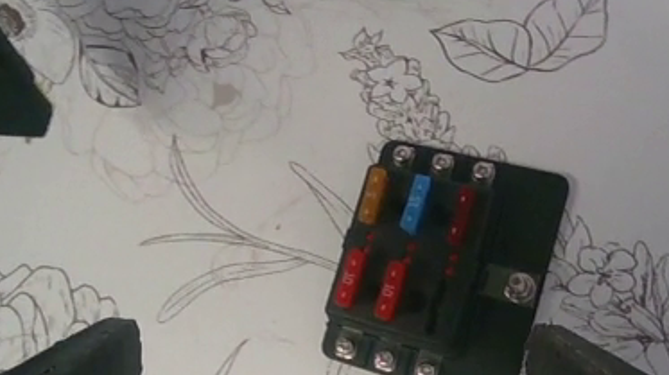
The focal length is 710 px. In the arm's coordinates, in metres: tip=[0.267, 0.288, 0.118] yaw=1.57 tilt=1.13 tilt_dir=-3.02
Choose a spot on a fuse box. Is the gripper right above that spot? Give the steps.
Fuse box: pixel (445, 277)
Where the gripper would land: (406, 373)
Error right in the image ≈ 0.017 m
Error up in the image ≈ 0.030 m
Image right, in the arm's axes = (cos(yaw), sin(yaw)) = (cos(1.57), sin(1.57)) = (0.001, 1.000)
Image up, in the arm's axes = (-sin(yaw), cos(yaw)) = (-1.000, 0.001)
Move = error right × image right + error up × image up = 0.017 × (0.001, 1.000) + 0.030 × (-1.000, 0.001) = (-0.030, 0.017) m
Target = tip + move = (0.267, 0.288) + (-0.030, 0.017) = (0.237, 0.305) m
Length of the move = √((-0.030)² + 0.017²) = 0.034 m
Lined up (within 0.02 m)? 0.034 ≥ 0.02, so no
